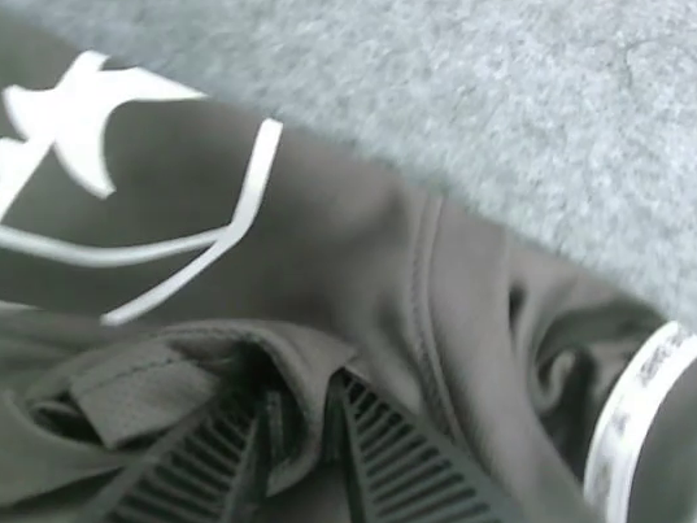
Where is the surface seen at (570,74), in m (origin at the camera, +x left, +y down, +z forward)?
(-0.069, -0.058, 0.182)

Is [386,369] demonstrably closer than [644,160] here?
Yes

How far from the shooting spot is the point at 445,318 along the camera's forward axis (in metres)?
0.137

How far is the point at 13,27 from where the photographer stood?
147 mm

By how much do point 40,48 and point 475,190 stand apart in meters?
0.119

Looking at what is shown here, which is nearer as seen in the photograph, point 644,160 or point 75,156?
point 75,156

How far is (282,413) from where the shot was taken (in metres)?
0.117

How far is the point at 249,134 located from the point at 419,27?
71 mm

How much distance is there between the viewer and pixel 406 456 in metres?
0.098

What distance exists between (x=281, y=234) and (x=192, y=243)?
0.021 metres

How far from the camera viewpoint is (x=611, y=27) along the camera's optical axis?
0.611ft

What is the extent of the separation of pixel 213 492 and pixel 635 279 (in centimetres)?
13.7

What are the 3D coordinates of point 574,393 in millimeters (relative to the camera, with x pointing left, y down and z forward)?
(-53, 31, 139)

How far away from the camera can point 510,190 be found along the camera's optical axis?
17.4cm

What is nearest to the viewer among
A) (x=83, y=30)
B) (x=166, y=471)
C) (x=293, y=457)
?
(x=166, y=471)

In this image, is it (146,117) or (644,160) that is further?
(644,160)

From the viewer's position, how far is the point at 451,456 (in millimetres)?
96

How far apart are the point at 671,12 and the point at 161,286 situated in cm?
17.8

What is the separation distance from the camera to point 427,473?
3.67 inches

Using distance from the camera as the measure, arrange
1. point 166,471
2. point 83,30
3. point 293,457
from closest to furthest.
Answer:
point 166,471 → point 293,457 → point 83,30

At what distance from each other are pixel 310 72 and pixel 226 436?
0.112m

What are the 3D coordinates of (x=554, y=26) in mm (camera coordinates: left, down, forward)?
(-64, -73, 184)

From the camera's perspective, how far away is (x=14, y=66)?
14.1 cm
